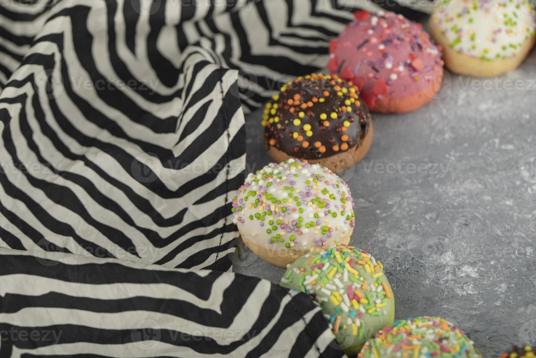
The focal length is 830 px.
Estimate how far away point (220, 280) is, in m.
0.416
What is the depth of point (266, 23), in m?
0.577
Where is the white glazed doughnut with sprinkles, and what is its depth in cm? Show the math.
Location: (293, 210)
Endpoints: (233, 219), (352, 202)
Size in the image = sqrt((352 - 233)**2 + (219 - 202)**2) = 120 px
Physical size ~ 6.5 cm
Distance = focal length * physical size / size in the image = 830 * 6.5 / 120 = 45.0 cm
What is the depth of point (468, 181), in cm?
50.6
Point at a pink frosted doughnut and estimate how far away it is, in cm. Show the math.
Location: (388, 61)
Endpoints: (341, 33), (437, 90)
Size in the image = sqrt((437 - 341)**2 + (90 - 33)**2) = 112 px
Physical size ~ 7.1 cm
Distance = focal length * physical size / size in the image = 830 * 7.1 / 112 = 52.6 cm
